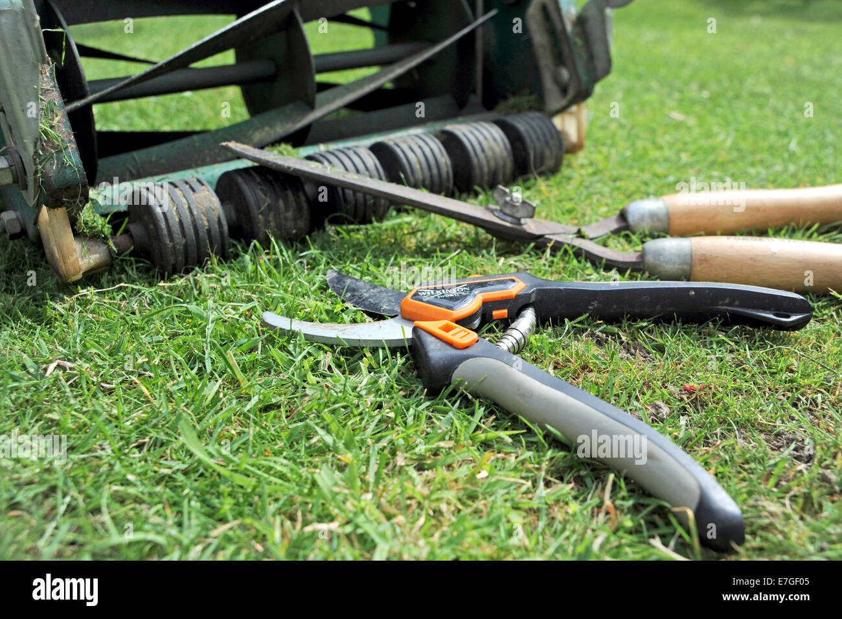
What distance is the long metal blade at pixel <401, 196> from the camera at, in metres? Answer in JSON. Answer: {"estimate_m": 0.468}
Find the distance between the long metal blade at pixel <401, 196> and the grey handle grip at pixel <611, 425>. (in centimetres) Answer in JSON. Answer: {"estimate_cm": 18.6}
